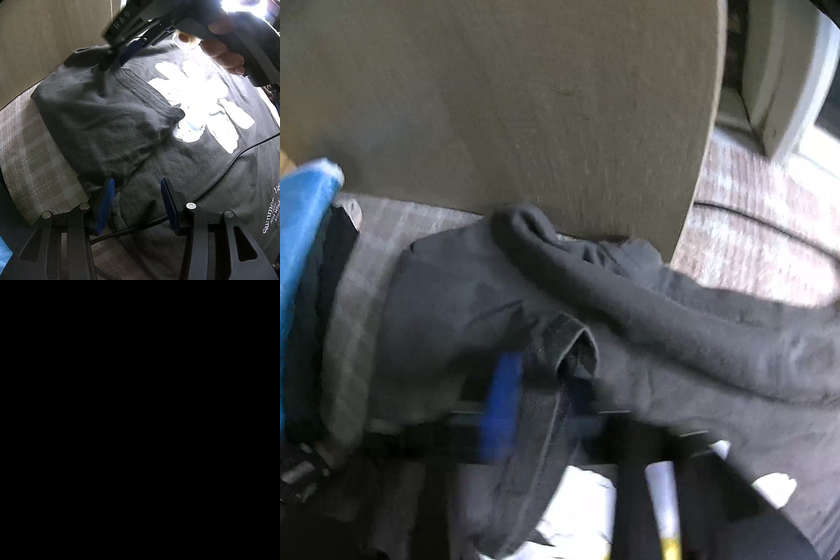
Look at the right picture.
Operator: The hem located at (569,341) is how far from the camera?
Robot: 121 millimetres
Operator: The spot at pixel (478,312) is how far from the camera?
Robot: 149 millimetres
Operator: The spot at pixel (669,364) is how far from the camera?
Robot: 120 millimetres
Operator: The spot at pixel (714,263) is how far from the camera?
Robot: 145 millimetres
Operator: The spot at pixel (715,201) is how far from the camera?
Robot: 152 millimetres
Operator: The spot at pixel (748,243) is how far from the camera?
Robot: 140 millimetres
